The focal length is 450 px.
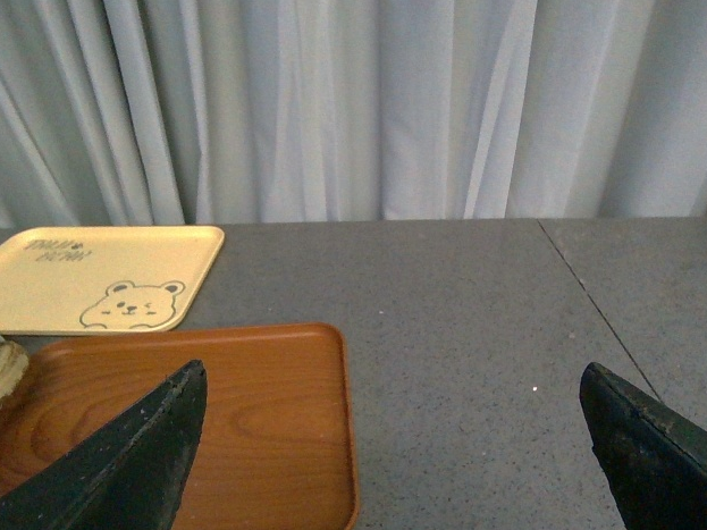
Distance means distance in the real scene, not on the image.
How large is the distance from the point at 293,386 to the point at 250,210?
1.156 feet

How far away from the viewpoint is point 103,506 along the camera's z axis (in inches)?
2.56

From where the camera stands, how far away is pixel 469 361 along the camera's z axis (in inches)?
17.16

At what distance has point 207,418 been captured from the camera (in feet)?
1.25

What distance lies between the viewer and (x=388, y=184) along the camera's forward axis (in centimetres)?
64.8

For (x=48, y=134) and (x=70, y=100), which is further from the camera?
(x=48, y=134)

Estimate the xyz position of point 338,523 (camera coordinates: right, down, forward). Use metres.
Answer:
(-0.010, 0.179, 0.306)

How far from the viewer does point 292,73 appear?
55.8 centimetres

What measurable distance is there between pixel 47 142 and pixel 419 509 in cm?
67.4

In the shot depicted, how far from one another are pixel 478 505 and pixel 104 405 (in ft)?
1.06

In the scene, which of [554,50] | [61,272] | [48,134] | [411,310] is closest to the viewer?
[411,310]

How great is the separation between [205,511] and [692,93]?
2.349ft

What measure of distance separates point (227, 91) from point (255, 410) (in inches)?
16.18

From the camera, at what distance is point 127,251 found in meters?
0.63

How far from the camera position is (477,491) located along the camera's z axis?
0.33m

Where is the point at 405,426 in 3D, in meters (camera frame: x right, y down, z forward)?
(0.044, 0.134, 0.374)

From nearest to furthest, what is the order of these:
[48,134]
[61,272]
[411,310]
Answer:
[411,310] → [61,272] → [48,134]

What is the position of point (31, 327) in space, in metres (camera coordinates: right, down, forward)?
(-0.353, 0.069, 0.492)

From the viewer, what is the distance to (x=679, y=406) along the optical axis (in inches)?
15.20

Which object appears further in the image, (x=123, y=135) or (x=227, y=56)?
(x=123, y=135)

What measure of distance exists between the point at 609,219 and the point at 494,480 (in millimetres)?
511

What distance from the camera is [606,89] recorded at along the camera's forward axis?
58.9cm

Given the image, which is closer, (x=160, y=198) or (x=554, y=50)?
(x=554, y=50)
